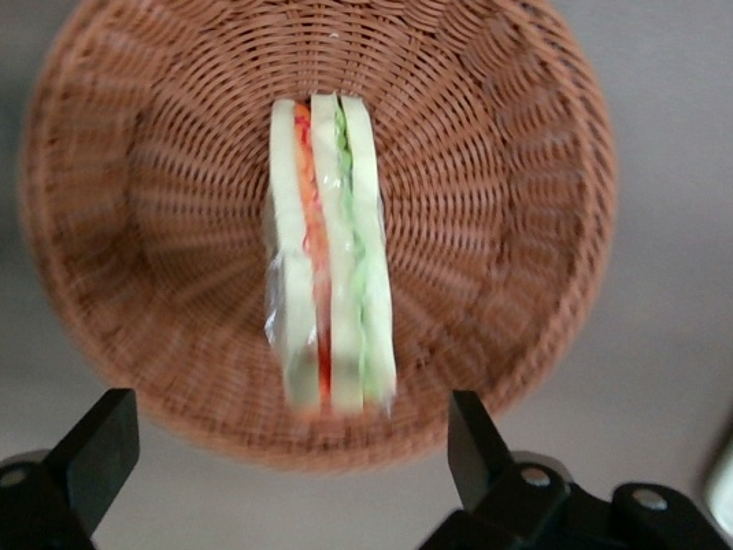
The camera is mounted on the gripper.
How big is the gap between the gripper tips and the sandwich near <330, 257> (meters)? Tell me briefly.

The sandwich near <330, 257> lies roughly 0.075 meters from the fingertips.

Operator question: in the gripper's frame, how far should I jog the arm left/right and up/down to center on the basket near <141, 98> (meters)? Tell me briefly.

It's 0.092 meters left and 0.101 meters up.

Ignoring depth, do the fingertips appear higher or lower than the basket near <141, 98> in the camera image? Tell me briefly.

The fingertips are lower in the camera image.

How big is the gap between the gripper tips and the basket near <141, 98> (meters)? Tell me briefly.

The basket near <141, 98> lies roughly 0.197 meters from the fingertips.

